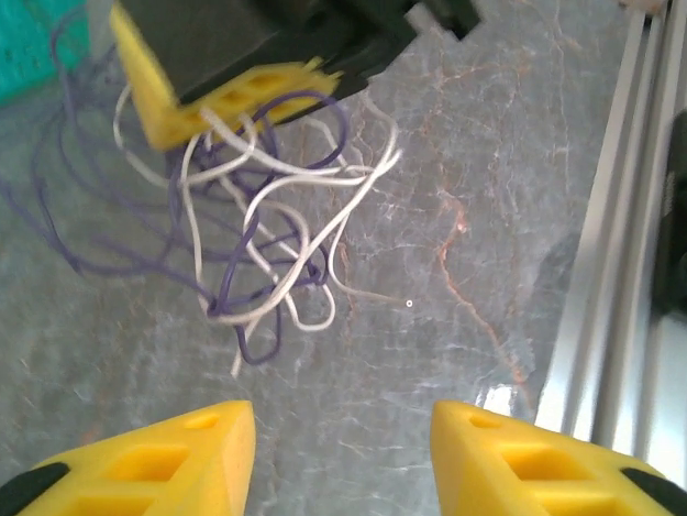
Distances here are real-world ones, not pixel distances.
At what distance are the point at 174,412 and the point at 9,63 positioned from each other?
8.70 inches

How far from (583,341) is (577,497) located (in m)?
0.219

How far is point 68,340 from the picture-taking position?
20.8cm

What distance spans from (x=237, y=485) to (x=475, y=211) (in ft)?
0.785

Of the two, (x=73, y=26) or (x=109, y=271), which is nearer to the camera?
(x=109, y=271)

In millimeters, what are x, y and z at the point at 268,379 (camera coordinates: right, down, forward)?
(-37, 60, 215)

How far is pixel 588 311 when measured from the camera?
26.0 centimetres

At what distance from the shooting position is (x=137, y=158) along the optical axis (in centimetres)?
26.3

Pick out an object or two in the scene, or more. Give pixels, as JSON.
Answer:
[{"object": "cables", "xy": [274, 243]}]

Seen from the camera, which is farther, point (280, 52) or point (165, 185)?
point (165, 185)

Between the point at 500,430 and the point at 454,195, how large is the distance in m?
0.227

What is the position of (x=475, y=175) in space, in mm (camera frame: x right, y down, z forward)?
(90, -57, 298)

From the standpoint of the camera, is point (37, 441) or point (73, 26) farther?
point (73, 26)

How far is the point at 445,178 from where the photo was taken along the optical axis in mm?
292

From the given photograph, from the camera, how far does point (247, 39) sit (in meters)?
0.099

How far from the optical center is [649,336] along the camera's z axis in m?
0.259

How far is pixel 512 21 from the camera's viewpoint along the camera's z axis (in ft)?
1.285

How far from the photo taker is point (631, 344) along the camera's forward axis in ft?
0.833
